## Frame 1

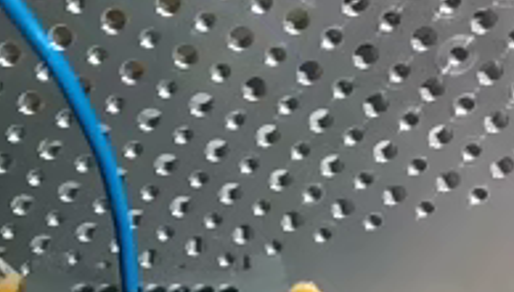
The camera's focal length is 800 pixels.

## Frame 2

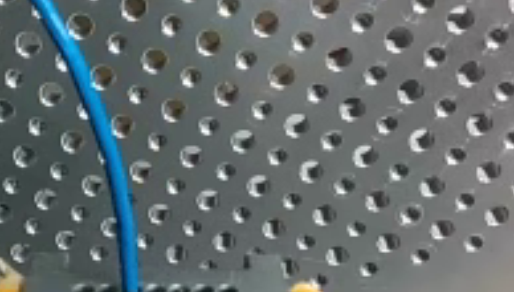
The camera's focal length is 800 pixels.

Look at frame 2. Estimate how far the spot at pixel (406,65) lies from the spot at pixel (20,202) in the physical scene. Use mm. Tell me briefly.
Just about 152 mm.
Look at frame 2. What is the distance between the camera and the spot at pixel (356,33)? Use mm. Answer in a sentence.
The spot at pixel (356,33) sits about 278 mm away.
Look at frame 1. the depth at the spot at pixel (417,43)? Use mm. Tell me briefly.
Roughly 293 mm from the viewpoint.
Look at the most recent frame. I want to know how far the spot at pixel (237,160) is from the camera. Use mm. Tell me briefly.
About 298 mm.
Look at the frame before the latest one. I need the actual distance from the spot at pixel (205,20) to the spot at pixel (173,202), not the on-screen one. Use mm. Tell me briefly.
Close to 75 mm.
